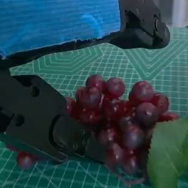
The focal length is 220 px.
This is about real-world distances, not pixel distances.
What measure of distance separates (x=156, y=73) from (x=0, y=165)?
7.77 inches

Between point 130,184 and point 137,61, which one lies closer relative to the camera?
point 130,184

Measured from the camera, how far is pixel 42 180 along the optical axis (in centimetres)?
20.0

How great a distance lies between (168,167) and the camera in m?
0.16

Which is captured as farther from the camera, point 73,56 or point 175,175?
point 73,56

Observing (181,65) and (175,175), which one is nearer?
(175,175)

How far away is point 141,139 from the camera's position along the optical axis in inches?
6.58

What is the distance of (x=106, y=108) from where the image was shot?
7.22 inches

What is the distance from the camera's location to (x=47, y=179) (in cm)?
20.0

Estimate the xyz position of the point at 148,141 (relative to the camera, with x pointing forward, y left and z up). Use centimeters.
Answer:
(17.1, -4.2, -3.7)

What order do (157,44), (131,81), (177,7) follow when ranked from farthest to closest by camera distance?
(177,7) > (131,81) > (157,44)

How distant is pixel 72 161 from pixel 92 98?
65mm

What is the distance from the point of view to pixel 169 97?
245 millimetres

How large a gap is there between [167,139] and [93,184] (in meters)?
0.07

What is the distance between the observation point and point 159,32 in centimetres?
13.8

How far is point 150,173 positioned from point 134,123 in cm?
3.8

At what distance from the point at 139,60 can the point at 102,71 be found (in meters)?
0.06

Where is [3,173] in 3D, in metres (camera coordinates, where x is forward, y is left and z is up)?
(0.212, 0.079, -0.069)

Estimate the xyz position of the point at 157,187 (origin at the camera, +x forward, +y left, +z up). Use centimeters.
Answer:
(15.5, -4.4, -6.5)

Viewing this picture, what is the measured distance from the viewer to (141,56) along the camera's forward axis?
0.31 metres

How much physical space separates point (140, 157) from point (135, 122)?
2.7 centimetres

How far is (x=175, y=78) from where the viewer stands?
267 mm

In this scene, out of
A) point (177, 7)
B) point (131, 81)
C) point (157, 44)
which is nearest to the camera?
point (157, 44)
